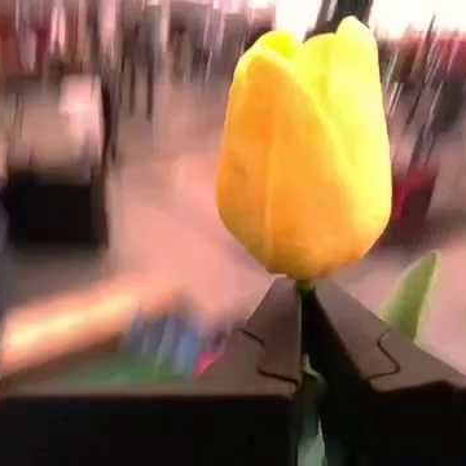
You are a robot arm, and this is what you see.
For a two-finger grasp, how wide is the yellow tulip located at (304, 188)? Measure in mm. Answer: 38mm
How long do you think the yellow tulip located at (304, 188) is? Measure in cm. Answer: 5.4cm
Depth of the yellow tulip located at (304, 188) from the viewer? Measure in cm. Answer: 8.7cm
